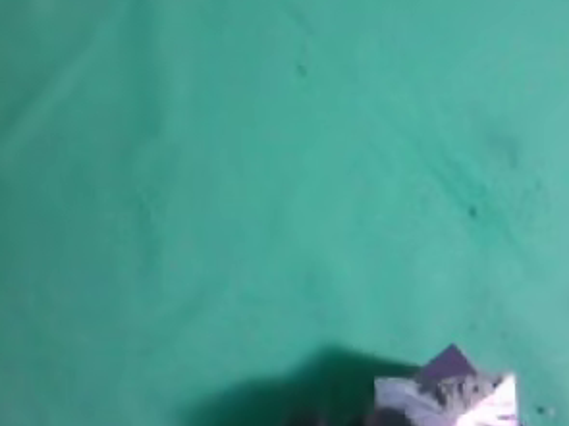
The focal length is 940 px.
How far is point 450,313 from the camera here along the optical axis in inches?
19.05

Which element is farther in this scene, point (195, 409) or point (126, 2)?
point (126, 2)

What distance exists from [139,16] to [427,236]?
22.4cm

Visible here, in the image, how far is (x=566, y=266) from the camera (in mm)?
485

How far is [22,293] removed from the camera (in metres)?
0.520

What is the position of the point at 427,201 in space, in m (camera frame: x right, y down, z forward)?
(0.077, -0.006, 0.509)

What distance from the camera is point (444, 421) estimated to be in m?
0.373

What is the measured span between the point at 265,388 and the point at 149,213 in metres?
0.119

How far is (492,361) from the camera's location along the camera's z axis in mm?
472

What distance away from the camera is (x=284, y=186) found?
52.3cm

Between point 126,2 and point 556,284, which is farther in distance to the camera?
point 126,2

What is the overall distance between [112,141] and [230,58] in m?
0.084

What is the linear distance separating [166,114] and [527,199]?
0.689ft

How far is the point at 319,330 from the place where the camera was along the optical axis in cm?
49.0

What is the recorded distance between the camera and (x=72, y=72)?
22.39 inches

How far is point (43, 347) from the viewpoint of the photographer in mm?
507

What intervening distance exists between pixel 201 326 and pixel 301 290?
56 mm

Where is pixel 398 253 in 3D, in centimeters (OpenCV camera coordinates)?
(6.1, 2.2, 50.0)

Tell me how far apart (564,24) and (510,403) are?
253 millimetres

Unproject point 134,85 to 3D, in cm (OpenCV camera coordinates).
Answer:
(-8.8, -7.5, 56.0)
